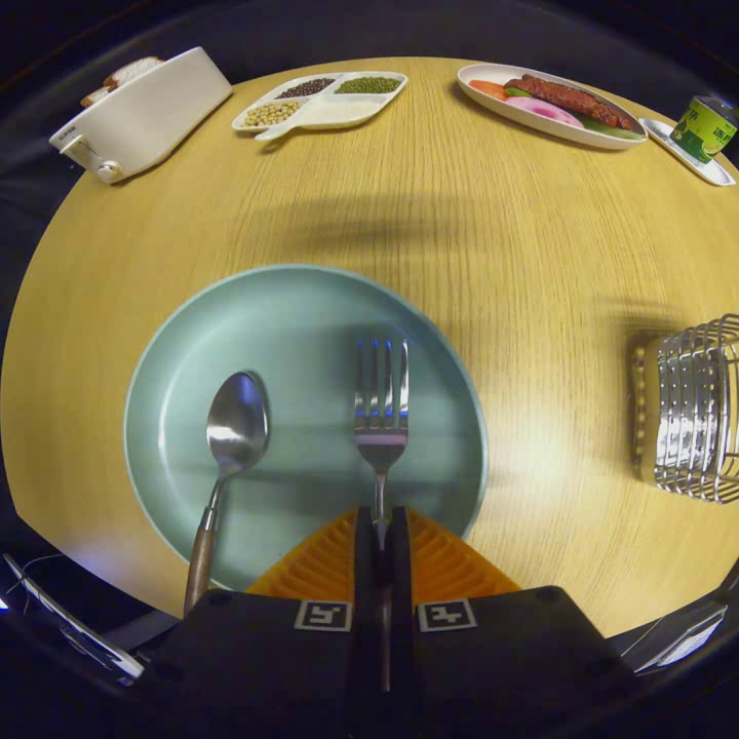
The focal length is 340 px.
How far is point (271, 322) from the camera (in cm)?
17.8
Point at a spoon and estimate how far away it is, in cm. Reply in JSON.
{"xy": [238, 412], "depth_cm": 16.9}
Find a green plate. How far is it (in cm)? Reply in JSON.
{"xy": [275, 321], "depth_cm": 17.8}
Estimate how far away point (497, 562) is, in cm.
16.0
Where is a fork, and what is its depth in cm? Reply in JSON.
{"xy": [380, 398], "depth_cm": 15.9}
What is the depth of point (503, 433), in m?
0.169
